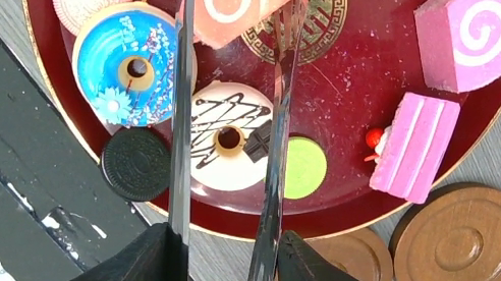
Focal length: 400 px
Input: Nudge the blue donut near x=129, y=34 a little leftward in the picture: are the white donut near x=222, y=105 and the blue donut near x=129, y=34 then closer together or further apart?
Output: further apart
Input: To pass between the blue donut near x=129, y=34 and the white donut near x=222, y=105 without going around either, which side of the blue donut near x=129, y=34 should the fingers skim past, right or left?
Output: right
